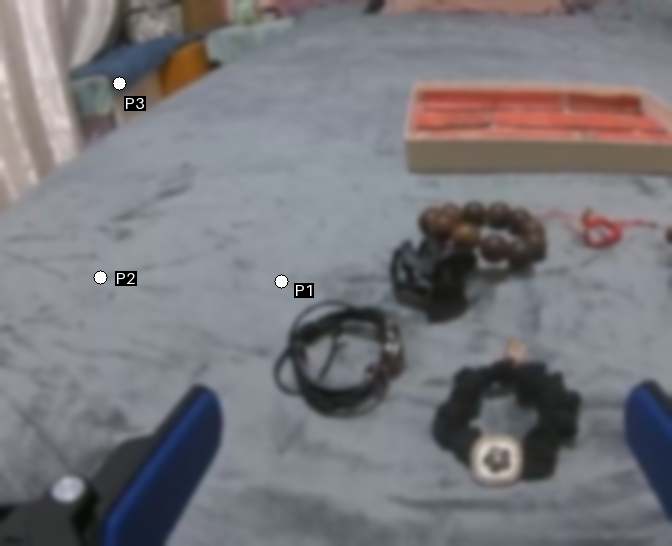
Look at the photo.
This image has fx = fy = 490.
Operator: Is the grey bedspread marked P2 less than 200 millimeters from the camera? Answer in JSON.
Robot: {"estimate": false}
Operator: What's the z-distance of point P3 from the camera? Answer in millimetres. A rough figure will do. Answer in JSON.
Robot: {"estimate_mm": 1609}
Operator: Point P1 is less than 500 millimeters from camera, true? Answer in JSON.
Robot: {"estimate": true}
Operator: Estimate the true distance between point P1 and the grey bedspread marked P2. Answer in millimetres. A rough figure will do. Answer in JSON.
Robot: {"estimate_mm": 161}
